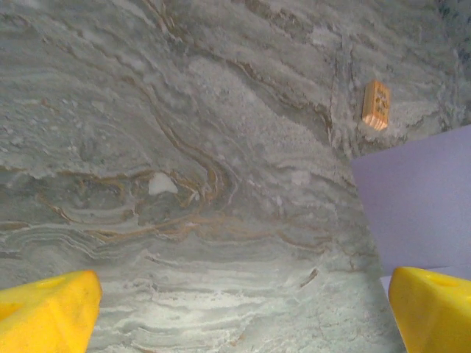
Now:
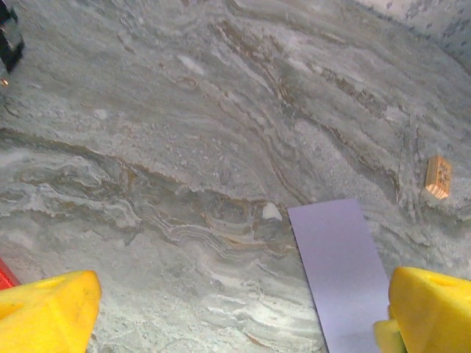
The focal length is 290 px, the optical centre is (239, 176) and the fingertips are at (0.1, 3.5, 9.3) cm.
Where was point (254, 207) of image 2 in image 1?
[135, 183]
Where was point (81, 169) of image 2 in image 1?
out of view
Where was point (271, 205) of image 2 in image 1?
[160, 176]
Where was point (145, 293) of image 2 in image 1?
out of view
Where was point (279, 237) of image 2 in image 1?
[175, 214]
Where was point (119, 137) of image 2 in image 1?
out of view
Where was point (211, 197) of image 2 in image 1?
[68, 181]
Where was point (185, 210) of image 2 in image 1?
[27, 207]
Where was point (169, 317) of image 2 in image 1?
out of view
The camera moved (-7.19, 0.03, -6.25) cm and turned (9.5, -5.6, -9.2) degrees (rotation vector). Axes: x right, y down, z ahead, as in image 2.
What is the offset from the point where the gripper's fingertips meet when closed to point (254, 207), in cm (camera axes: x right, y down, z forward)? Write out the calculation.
Same point in image 1: (135, 183)
Lens distortion: small
Without the rotation = (135, 183) rotated by (-9.5, 5.6, 9.2) degrees = (161, 216)
Disparity in x = 161 − 254 = -93 px
Pixels from centre = 161 − 239 = -78 px
Depth = (focal length × move right − pixels from centre × move ahead) / disparity = (290 × (-7.19) − (-78) × (-6.25)) / (-93) = (-2085.1 − 487.5) / (-93) = -2572.6 / (-93) = 27.7 cm
Right of the camera = (x − centre x) × depth / focal length = (254 − 239) × 27.7 / 290 = 1.4 cm
Down from the camera = (y − centre y) × depth / focal length = (207 − 176) × 27.7 / 290 = 3.0 cm
From the fingertips = (right, down, depth) − fingertips = (1.4, 3.0, 27.7) − (0.1, 3.5, 9.3) = (1.3, -0.5, 18.4) cm
If I closed now, would that point be between the fingertips? no
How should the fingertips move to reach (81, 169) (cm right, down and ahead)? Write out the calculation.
Same point in image 1: out of view, so can't triangulate
Depth ≈ 22.6 cm
Right of the camera = (x − centre x) × depth / focal length = (81 − 239) × 22.6 / 290 = -12.3 cm
Down from the camera = (y − centre y) × depth / focal length = (169 − 176) × 22.6 / 290 = -0.5 cm
From the fingertips = (right, down, depth) − fingertips = (-12.3, -0.5, 22.6) − (0.1, 3.5, 9.3) = (-12.4, -4.0, 13.3) cm
If I closed now, would that point be between the fingertips? no
